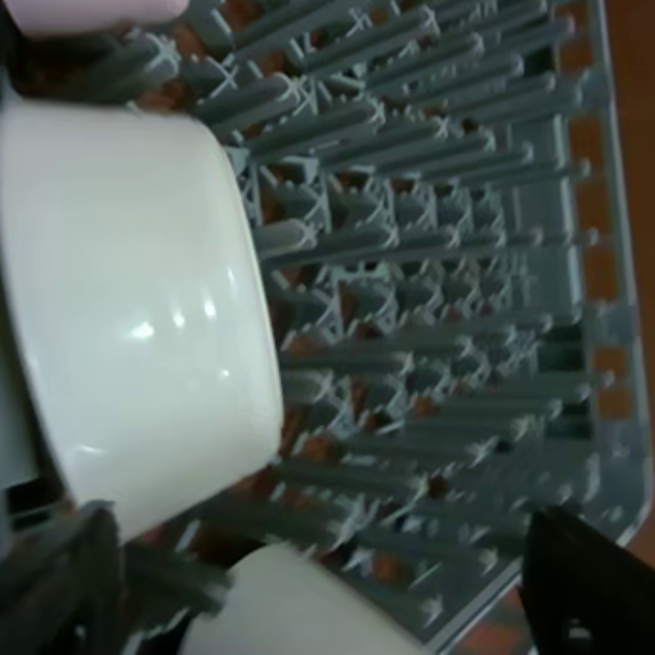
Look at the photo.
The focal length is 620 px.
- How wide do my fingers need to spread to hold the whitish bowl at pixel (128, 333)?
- Approximately 59mm.
